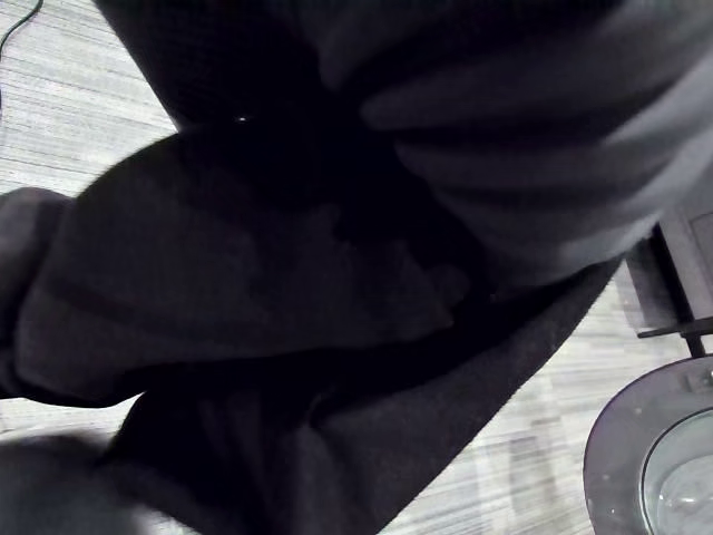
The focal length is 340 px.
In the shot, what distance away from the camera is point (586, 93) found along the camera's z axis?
4.2cm

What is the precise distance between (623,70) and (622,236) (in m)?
0.037

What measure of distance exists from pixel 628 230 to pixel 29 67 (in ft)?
2.741

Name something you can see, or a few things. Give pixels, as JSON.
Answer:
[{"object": "black cloth", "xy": [279, 334]}]

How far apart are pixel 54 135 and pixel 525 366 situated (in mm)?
743

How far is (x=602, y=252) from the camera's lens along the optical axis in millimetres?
67

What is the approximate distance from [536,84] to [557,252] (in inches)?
1.33

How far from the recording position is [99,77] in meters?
0.593

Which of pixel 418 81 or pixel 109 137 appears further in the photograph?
pixel 109 137

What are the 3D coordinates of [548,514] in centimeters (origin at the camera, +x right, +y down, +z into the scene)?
(42.5, 54.4, 76.7)

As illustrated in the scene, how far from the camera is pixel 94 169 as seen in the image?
1.775ft

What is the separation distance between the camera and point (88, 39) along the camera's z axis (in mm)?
600

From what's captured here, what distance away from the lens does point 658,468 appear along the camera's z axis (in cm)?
50.0

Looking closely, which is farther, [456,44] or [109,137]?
[109,137]

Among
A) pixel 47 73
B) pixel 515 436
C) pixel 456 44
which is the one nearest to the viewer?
pixel 456 44

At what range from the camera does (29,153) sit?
50.9cm

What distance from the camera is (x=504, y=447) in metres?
0.774

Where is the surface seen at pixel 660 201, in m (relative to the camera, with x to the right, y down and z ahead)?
(0.053, -0.014, 0.059)
